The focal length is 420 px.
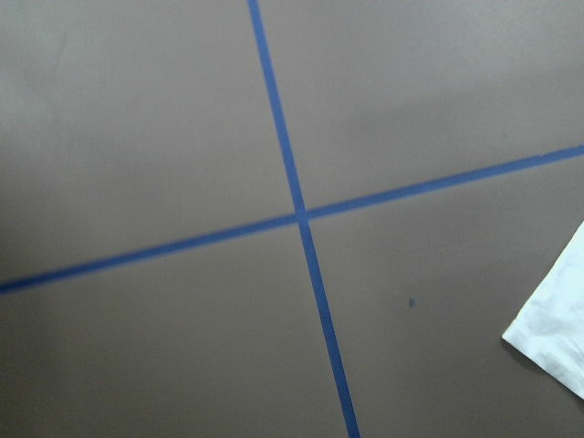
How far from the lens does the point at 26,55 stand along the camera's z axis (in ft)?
1.384

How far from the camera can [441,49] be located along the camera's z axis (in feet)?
1.358

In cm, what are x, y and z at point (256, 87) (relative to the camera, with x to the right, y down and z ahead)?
(-3.5, -13.1, 41.4)

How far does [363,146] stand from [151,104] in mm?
210

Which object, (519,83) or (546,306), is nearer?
(546,306)

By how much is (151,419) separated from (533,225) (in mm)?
391

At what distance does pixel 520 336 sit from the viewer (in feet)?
1.252

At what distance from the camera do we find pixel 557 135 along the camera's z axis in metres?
0.402

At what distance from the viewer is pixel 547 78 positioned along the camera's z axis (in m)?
0.408

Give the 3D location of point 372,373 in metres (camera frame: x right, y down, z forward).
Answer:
(0.072, 0.137, 0.382)

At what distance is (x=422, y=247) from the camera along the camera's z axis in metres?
0.393

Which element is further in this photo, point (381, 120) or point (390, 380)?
point (381, 120)

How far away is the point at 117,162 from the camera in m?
0.409

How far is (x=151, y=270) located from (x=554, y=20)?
0.460 metres

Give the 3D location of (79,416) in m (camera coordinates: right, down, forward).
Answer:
(-0.193, 0.177, 0.384)

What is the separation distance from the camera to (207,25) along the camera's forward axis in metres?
0.421

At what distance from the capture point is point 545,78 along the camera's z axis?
40.8cm

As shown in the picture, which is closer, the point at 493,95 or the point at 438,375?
the point at 438,375

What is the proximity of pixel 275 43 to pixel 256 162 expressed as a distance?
0.398 ft

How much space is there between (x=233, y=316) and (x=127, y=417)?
131 millimetres

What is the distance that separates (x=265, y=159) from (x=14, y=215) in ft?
0.811
